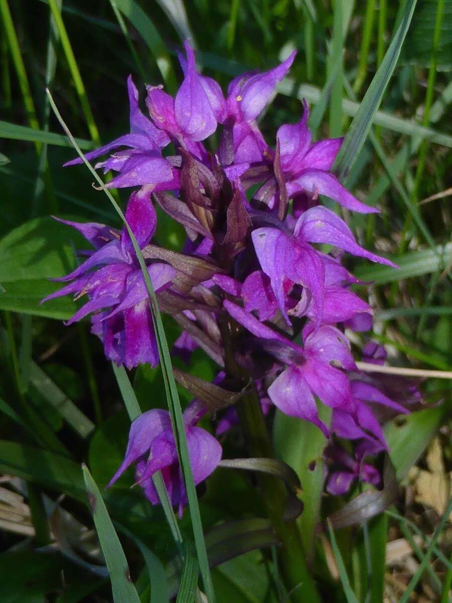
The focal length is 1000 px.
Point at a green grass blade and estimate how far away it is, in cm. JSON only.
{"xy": [156, 478], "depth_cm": 14.2}
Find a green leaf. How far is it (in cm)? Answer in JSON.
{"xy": [305, 465], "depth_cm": 16.7}
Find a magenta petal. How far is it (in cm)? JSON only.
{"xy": [331, 232], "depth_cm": 13.5}
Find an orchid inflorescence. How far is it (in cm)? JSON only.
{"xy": [237, 273], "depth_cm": 14.4}
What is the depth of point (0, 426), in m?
0.198
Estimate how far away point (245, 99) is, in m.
0.144
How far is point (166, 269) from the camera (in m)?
0.135
